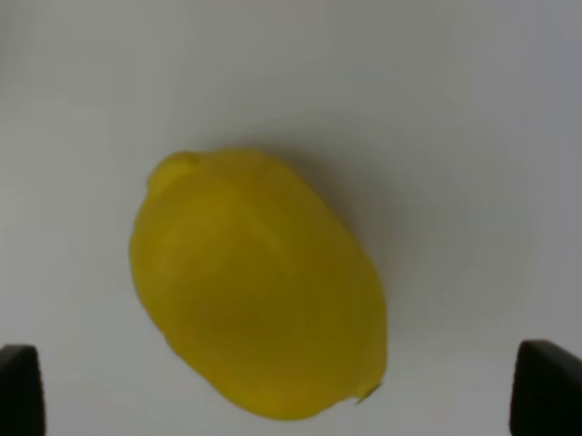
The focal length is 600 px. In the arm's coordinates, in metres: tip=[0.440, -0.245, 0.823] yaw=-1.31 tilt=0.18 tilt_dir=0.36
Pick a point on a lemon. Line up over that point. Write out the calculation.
Lemon: at (256, 283)
Where the gripper would land: (280, 298)
Offset right in the picture: about -0.006 m
Offset up in the picture: about 0.004 m
Picture right, in the arm's axes = (cos(yaw), sin(yaw)) = (cos(-1.31), sin(-1.31)) = (0.258, -0.966)
Picture up, in the arm's axes = (-sin(yaw), cos(yaw)) = (0.966, 0.258)
Move = offset right * picture right + offset up * picture up = -0.006 * (0.258, -0.966) + 0.004 * (0.966, 0.258) = (0.002, 0.007) m
New position = tip + move = (0.440, -0.245) + (0.002, 0.007) = (0.442, -0.238) m
Length of the move = sqrt(0.002^2 + 0.007^2) = 0.007 m
Lined up already (within 0.02 m)? 0.007 < 0.02, so yes
